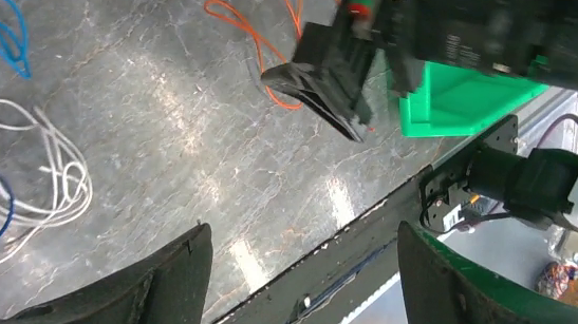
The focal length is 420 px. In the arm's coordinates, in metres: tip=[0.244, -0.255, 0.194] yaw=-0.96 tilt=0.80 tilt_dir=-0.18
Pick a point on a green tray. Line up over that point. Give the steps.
Green tray: pixel (457, 101)
Where the gripper would land: (150, 136)
Error right in the image: about 0.321 m
Error up in the image: about -0.005 m, after correcting for the viewing angle (in raw pixels, the point is above the landing spot)
Image right, in the arm's axes = (cos(yaw), sin(yaw)) = (cos(-0.96), sin(-0.96)) = (0.574, -0.819)
Image up, in the arm's axes = (-sin(yaw), cos(yaw)) = (0.819, 0.574)
Move = error right * image right + error up * image up = 0.321 * (0.574, -0.819) + (-0.005) * (0.819, 0.574) = (0.180, -0.266) m
Target = tip + move = (0.244, -0.255) + (0.180, -0.266) = (0.424, -0.521) m
Distance to move = sqrt(0.180^2 + (-0.266)^2) = 0.321 m
Lined up before moving (within 0.02 m)? 0.321 >= 0.02, so no
